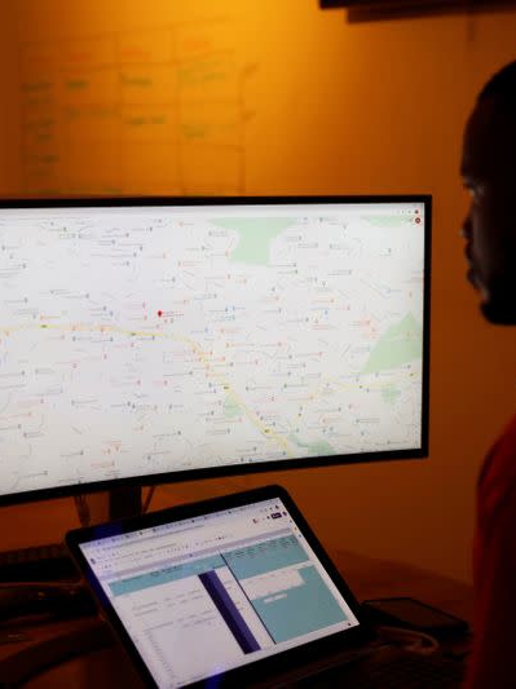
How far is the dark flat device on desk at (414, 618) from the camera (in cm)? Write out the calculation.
Endpoints: (361, 603), (469, 628)
Real size ≈ 14.2 cm
Size in the image = √((469 - 361)² + (628 - 603)²) = 111 px
Focal length ≈ 1130 px
Distance = focal length × real size / size in the image = 1130 × 14.2 / 111 = 144.6 cm
